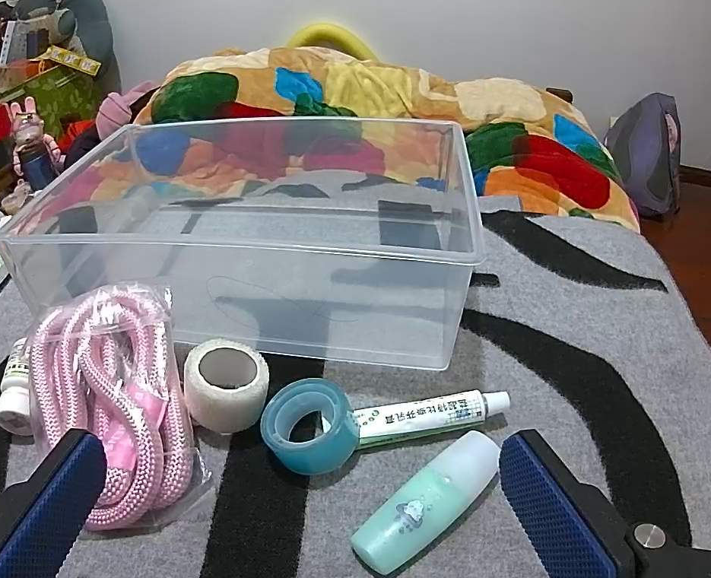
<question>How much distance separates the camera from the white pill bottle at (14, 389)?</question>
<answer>18.7cm.</answer>
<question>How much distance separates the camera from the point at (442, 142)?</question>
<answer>30.7cm.</answer>
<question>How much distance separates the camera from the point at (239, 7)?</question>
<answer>148.3cm.</answer>
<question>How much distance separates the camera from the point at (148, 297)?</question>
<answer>21.1cm.</answer>
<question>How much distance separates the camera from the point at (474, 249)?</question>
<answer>18.7cm.</answer>
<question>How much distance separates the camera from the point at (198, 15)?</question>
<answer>150.1cm.</answer>
